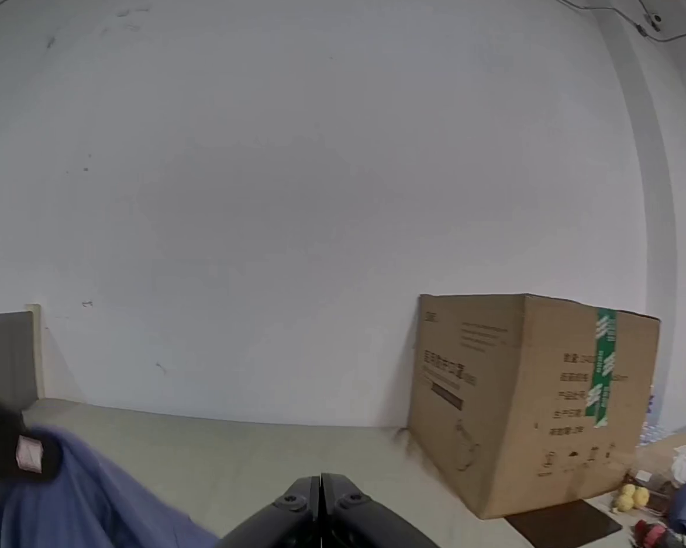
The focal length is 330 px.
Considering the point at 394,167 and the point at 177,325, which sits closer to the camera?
the point at 177,325

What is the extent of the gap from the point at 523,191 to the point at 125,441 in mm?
1723

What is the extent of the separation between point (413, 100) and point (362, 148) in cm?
32.7

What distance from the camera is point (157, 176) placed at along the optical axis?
109.7cm

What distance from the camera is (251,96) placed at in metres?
1.167

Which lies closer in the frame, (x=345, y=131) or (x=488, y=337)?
(x=488, y=337)

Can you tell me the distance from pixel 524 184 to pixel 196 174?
1.308 meters

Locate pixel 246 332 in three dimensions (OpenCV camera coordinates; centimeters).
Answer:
(-33.3, 19.7, 110.0)

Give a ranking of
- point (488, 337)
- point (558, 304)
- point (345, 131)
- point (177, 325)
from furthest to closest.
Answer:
point (345, 131) → point (177, 325) → point (488, 337) → point (558, 304)

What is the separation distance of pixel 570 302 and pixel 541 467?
369 mm

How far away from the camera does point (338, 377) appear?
1132 millimetres

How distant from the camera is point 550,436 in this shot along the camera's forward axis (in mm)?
574

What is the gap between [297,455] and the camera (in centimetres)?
82.7

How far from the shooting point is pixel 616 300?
1.336 m

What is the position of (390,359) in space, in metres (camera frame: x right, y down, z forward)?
(0.176, 0.303, 1.164)

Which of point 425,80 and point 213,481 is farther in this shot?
point 425,80

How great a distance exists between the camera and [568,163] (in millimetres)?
1329

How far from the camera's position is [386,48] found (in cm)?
125.7

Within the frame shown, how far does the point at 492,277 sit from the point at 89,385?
5.415 ft

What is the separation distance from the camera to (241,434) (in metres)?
0.926

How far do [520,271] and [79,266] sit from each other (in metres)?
1.754

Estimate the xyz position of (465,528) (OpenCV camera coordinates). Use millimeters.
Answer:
(266, 509, 515)

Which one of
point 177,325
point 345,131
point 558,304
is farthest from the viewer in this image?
point 345,131
